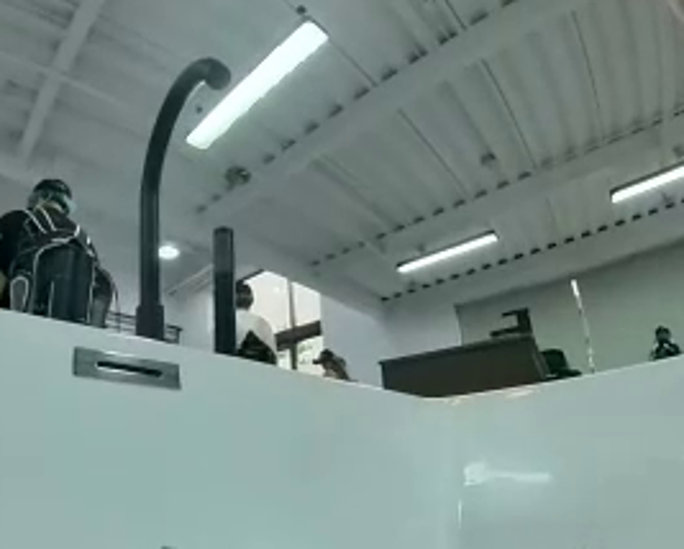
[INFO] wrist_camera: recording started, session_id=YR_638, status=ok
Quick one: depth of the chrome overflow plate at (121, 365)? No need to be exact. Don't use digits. thirty centimetres
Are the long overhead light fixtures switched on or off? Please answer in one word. On
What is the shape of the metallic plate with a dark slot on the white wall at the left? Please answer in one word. Rectangular
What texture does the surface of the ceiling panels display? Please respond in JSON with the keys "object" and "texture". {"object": "ceiling panels", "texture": "ridged"}
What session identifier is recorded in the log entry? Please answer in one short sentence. The recorded session identifier is YR_638.
